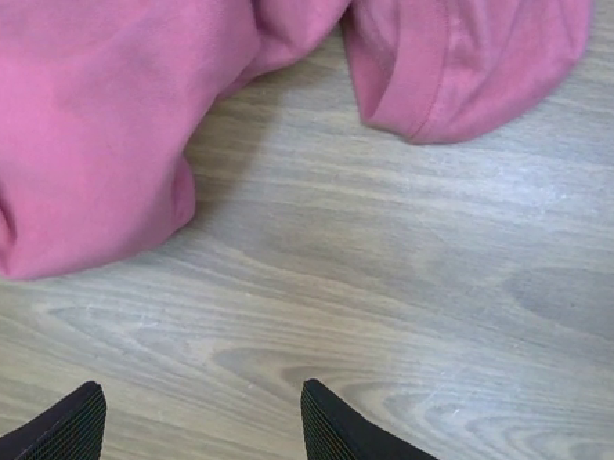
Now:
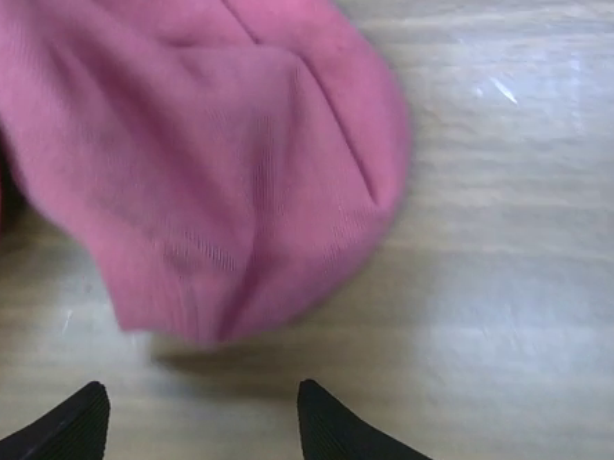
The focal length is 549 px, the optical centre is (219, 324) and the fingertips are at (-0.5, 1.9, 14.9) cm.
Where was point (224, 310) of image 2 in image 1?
[456, 112]
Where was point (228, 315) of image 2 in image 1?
[453, 118]
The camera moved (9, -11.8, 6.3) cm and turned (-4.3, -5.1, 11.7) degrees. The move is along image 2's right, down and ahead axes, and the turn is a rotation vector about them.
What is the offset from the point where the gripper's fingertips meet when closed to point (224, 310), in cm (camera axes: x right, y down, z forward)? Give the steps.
Match in image 1: (456, 112)
Lens distortion: small
With the camera's turn undone = (456, 112) rotated by (4.3, 5.1, -11.7) degrees = (469, 0)
Disparity in y = 0 - 310 = -310 px
Pixels from centre = 0 - 324 = -324 px
Depth = (focal length × move down - pixels from centre × move ahead) / disparity = (549 × (-11.8) - (-324) × 6.3) / (-310) = (-6478.2 - (-2041.2)) / (-310) = -4437 / (-310) = 14.3 cm
Right of the camera = (x - centre x) × depth / focal length = (224 - 219) × 14.3 / 549 = 0.1 cm
Down from the camera = (y - centre y) × depth / focal length = (310 - 324) × 14.3 / 549 = -0.4 cm
From the fingertips = (right, down, depth) - fingertips = (0.1, -0.4, 14.3) - (-0.5, 1.9, 14.9) = (0.6, -2.3, -0.6) cm
Is that point where the fingertips would close? no
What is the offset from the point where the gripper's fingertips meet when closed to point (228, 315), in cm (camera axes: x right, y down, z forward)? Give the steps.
Match in image 1: (453, 118)
Lens distortion: small
With the camera's turn undone = (453, 118) rotated by (4.3, 5.1, -11.7) degrees = (467, 8)
Disparity in y = 8 - 315 = -307 px
Pixels from centre = 8 - 324 = -316 px
Depth = (focal length × move down - pixels from centre × move ahead) / disparity = (549 × (-11.8) - (-316) × 6.3) / (-307) = (-6478.2 - (-1990.8)) / (-307) = -4487.4 / (-307) = 14.6 cm
Right of the camera = (x - centre x) × depth / focal length = (228 - 219) × 14.6 / 549 = 0.2 cm
Down from the camera = (y - centre y) × depth / focal length = (315 - 324) × 14.6 / 549 = -0.2 cm
From the fingertips = (right, down, depth) - fingertips = (0.2, -0.2, 14.6) - (-0.5, 1.9, 14.9) = (0.7, -2.1, -0.3) cm
Is that point where the fingertips would close? maybe
